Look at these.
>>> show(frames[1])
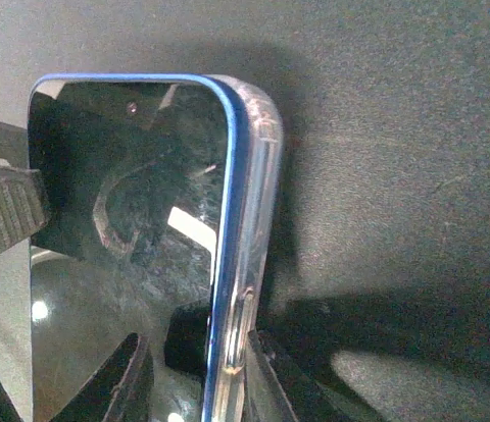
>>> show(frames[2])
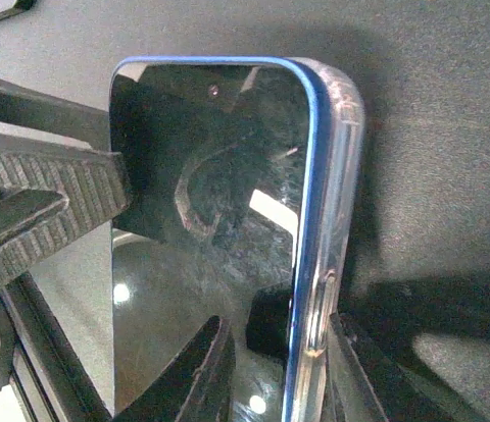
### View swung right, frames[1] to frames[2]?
no

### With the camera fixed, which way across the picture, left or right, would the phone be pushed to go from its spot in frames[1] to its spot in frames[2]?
right

